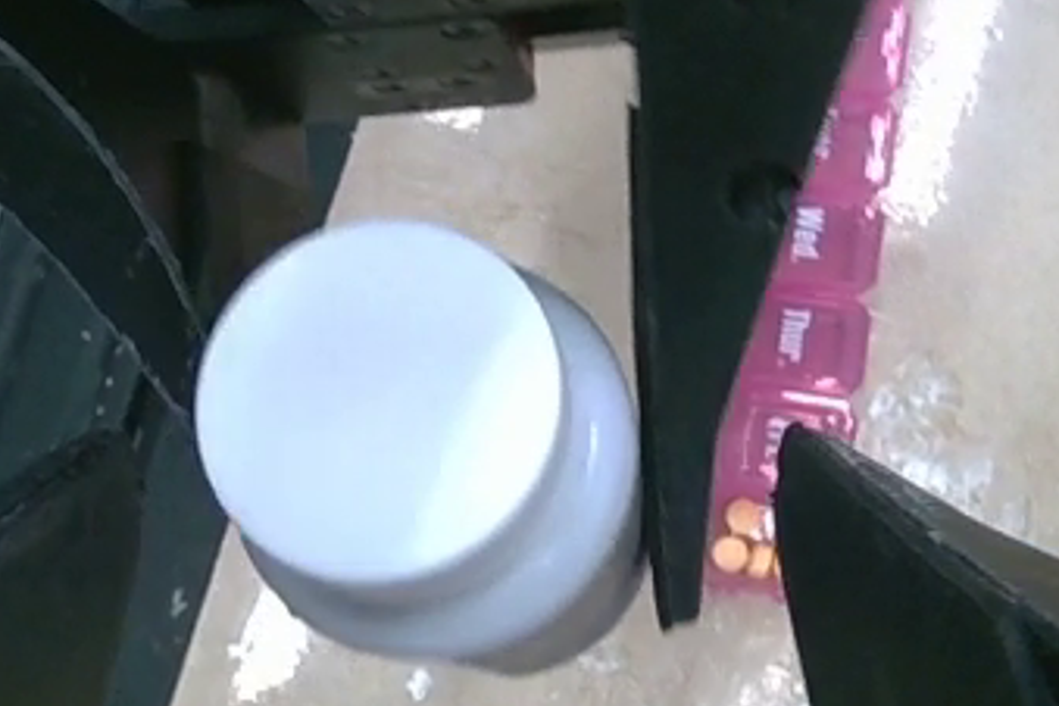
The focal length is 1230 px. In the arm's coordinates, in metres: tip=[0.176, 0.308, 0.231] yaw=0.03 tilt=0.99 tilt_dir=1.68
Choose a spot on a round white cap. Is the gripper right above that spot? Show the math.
Round white cap: pixel (382, 385)
Spot straight below the gripper: (453, 457)
Gap right in the picture ~ -0.004 m
Gap up in the picture ~ 0.007 m
Picture right, in the arm's axes = (cos(yaw), sin(yaw)) = (cos(0.03), sin(0.03)) = (1.000, 0.030)
Picture up, in the arm's axes = (-sin(yaw), cos(yaw)) = (-0.030, 1.000)
Move = gap right * picture right + gap up * picture up = -0.004 * (1.000, 0.030) + 0.007 * (-0.030, 1.000) = (-0.004, 0.007) m
New position = tip + move = (0.176, 0.308) + (-0.004, 0.007) = (0.172, 0.315) m
Distance to move = sqrt((-0.004)**2 + 0.007**2) = 0.008 m
Lined up (within 0.02 m)? 0.008 < 0.02, so yes
